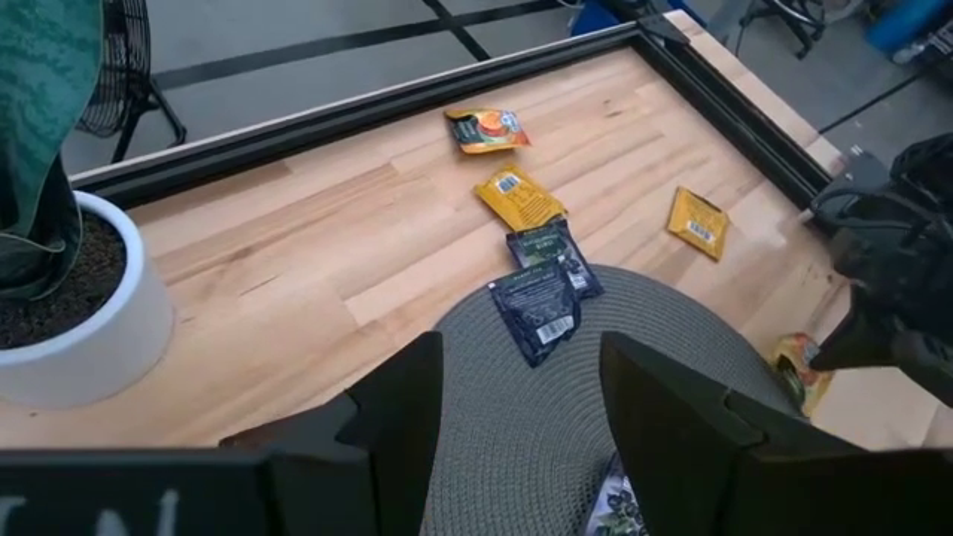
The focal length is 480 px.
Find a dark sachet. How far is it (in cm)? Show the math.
Location: (533, 295)
Edge pixels: (508, 326), (576, 298)
Apparent size = sqrt((576 - 508)^2 + (326 - 298)^2) = 74 px
Physical size: about 5.8 cm
Depth = focal length * physical size / apparent size = 480 * 5.8 / 74 = 37.6 cm
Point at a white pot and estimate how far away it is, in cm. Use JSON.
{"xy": [67, 371], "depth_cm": 22.9}
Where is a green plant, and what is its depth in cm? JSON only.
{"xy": [51, 29], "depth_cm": 15.8}
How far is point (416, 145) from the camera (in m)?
0.439
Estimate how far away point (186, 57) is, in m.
1.499
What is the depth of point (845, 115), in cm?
281.0
